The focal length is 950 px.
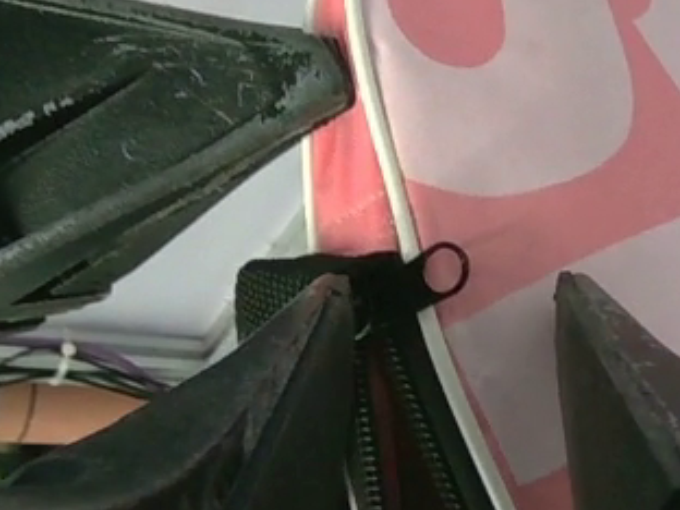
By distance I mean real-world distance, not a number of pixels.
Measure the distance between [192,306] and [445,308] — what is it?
2.000ft

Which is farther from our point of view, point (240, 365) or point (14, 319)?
point (14, 319)

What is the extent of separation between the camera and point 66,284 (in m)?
0.202

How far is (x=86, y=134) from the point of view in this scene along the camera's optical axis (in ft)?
0.577

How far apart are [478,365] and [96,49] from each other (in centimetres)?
9.0

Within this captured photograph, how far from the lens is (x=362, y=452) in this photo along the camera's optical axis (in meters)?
0.150

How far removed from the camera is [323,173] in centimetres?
17.2

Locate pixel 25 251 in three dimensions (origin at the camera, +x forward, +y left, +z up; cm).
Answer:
(16.9, 5.3, 0.1)

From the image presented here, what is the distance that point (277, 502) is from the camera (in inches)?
3.60

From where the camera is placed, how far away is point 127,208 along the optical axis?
0.171 m

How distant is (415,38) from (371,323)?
55mm

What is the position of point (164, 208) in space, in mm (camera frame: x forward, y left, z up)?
(180, 32, 9)

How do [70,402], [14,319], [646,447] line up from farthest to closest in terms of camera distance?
[70,402], [14,319], [646,447]

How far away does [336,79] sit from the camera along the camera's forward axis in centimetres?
16.5

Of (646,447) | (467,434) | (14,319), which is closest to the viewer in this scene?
(646,447)

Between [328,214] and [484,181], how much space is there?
2.8 cm

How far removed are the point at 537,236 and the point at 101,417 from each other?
644mm

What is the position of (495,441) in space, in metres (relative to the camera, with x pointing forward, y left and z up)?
(0.141, -0.024, -0.028)

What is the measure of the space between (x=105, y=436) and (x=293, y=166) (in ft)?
1.853

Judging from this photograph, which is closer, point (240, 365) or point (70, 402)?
point (240, 365)

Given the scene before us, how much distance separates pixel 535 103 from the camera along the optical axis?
173mm

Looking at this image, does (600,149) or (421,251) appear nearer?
(421,251)

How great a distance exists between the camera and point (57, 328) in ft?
2.353
